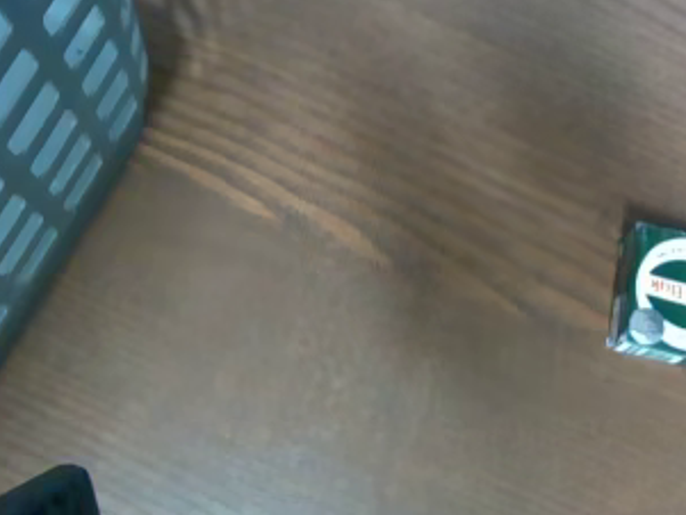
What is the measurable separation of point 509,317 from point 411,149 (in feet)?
0.342

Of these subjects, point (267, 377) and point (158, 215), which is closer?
point (267, 377)

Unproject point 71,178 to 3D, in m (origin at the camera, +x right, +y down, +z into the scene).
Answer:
(-0.110, -0.033, 0.324)

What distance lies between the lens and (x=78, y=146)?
314mm

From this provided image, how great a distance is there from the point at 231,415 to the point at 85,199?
0.120 m

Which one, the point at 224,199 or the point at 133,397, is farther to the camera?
the point at 224,199

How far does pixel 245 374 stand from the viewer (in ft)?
1.203

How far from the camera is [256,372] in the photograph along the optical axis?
36.7 centimetres

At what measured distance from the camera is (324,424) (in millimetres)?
359

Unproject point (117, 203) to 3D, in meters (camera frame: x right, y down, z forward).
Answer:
(-0.111, -0.027, 0.391)

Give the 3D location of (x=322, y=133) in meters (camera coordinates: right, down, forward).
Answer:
(-0.010, -0.066, 0.400)

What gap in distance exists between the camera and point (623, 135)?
39.6cm

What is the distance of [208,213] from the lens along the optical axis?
0.389 m

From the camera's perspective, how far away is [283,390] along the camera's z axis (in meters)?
0.364

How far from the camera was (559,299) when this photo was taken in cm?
37.2

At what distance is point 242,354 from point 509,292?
13.6 centimetres

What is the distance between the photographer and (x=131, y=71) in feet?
1.090

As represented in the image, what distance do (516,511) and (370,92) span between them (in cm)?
23.0

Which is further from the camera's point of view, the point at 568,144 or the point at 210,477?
the point at 568,144

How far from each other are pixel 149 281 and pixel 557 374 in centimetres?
20.7

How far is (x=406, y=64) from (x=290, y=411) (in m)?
0.196
